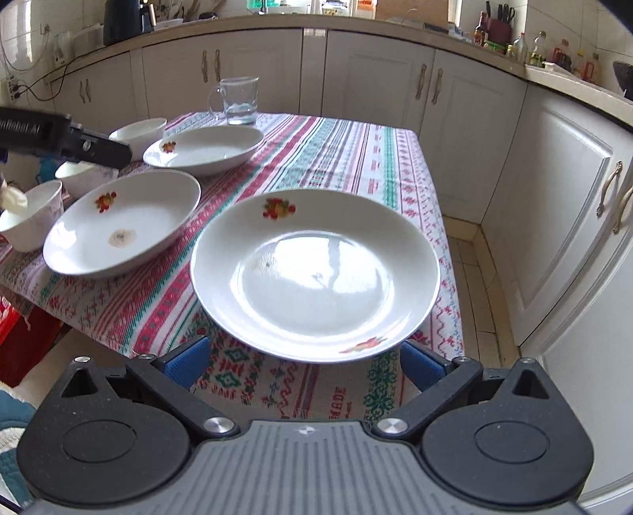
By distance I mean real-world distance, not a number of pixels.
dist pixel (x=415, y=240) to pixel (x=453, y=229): 116 cm
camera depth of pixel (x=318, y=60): 87 cm
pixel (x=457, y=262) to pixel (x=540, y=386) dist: 121 cm
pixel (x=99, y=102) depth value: 109 cm
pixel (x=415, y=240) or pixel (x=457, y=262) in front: pixel (x=415, y=240)
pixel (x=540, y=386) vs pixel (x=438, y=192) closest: pixel (x=540, y=386)
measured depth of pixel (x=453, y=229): 122 cm
